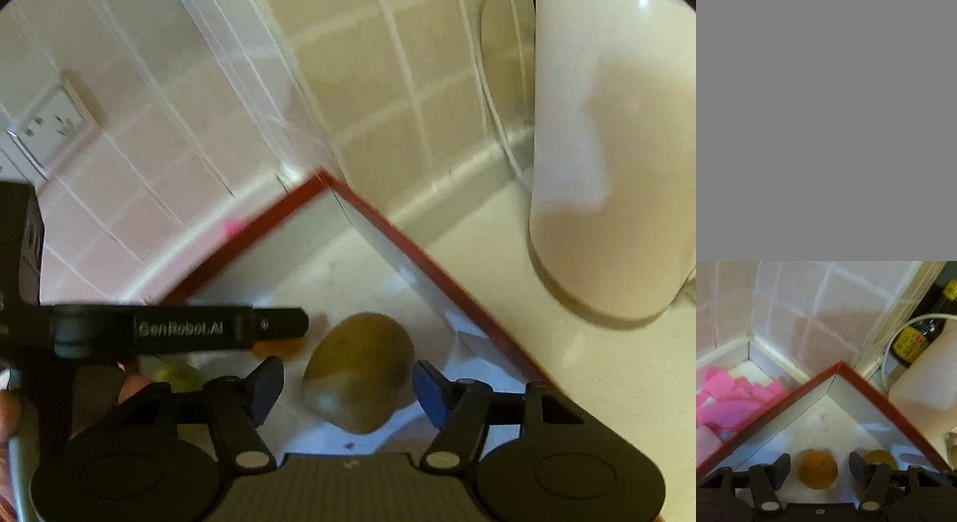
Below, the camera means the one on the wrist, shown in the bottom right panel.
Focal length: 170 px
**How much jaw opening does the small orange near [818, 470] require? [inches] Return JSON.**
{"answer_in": 1.6}

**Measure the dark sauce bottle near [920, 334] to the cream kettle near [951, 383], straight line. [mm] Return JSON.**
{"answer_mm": 170}

